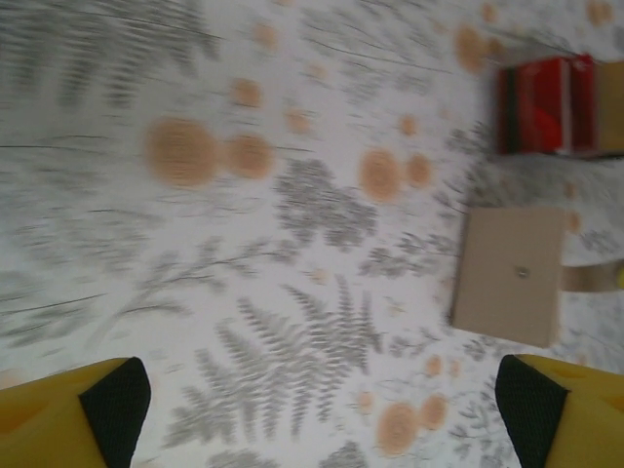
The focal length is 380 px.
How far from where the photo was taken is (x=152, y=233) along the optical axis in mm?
206

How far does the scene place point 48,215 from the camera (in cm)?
18.2

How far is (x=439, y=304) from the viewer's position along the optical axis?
320mm

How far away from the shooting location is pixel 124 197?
200 millimetres

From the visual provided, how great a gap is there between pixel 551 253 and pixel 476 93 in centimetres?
16.9

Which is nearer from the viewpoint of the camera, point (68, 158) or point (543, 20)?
point (68, 158)

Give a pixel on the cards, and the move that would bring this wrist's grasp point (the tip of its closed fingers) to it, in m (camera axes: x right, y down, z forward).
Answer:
(546, 105), offset (0.204, -0.149, 0.241)

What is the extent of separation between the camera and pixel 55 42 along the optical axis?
0.611ft

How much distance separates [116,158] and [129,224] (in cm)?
3.5

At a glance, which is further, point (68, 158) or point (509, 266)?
point (509, 266)

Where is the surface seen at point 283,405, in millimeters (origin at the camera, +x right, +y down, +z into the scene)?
(-21, 109, 242)

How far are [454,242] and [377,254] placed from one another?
89 millimetres

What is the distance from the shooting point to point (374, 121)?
0.292 metres

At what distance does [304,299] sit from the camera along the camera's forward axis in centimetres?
25.3

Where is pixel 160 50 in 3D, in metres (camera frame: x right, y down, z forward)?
(-0.087, -0.104, 0.212)

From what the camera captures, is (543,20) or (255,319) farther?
(543,20)

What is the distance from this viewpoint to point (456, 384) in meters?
0.328

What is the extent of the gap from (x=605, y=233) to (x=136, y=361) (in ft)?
1.899
